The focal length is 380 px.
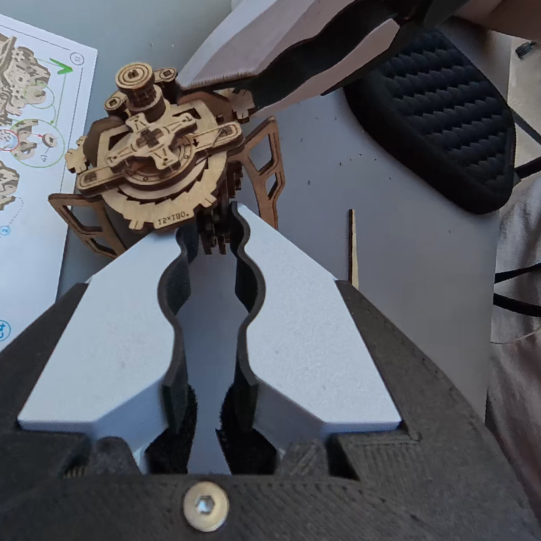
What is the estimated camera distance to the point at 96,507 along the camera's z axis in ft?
0.164

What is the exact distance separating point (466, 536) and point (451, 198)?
29.9 cm

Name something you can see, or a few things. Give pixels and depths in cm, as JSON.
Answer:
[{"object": "wooden model", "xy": [156, 166], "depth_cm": 10.6}, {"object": "thin wooden stick", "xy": [353, 249], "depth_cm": 25.0}]

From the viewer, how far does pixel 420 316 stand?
280mm

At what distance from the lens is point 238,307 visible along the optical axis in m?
0.200

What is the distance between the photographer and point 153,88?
11.8 cm

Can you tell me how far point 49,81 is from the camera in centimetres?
15.6

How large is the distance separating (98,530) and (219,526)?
1.5 cm

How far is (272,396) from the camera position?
0.233 feet

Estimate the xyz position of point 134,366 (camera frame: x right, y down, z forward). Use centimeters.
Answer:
(-2.7, 1.8, 7.2)

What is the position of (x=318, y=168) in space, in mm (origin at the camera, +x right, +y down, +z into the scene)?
(28, -67, 246)

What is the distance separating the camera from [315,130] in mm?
250

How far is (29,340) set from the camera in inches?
2.92
